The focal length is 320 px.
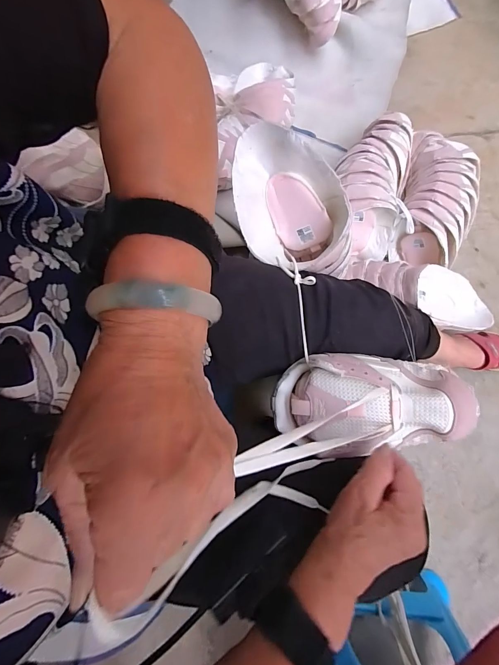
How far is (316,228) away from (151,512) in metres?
0.41

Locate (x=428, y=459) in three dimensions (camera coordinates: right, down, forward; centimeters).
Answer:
(39.3, 26.3, 71.7)

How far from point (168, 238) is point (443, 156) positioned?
0.77 m

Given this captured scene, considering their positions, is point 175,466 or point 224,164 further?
point 224,164

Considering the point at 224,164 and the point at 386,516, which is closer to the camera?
the point at 386,516

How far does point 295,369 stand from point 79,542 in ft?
0.93

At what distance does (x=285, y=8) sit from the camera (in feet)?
2.81

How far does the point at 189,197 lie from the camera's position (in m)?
0.17

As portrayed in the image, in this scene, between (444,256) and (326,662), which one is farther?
(444,256)

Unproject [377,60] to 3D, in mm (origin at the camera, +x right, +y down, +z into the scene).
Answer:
(373, -802, 780)

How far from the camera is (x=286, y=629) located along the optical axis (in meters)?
0.25

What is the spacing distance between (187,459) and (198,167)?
14.6 cm

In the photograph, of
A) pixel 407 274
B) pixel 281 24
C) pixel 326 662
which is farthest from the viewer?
pixel 281 24

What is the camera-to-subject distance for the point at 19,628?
0.686 feet

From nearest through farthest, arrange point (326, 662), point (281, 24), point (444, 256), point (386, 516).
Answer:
1. point (326, 662)
2. point (386, 516)
3. point (444, 256)
4. point (281, 24)

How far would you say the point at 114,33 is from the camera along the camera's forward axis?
158 millimetres

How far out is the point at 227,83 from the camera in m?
0.80

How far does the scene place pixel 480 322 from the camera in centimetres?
62.8

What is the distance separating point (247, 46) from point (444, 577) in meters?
1.45

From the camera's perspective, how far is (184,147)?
0.17 metres

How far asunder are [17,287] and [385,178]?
0.70 metres

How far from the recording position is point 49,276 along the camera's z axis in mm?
207

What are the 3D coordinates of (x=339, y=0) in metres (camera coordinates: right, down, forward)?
(0.244, -0.919, 0.715)
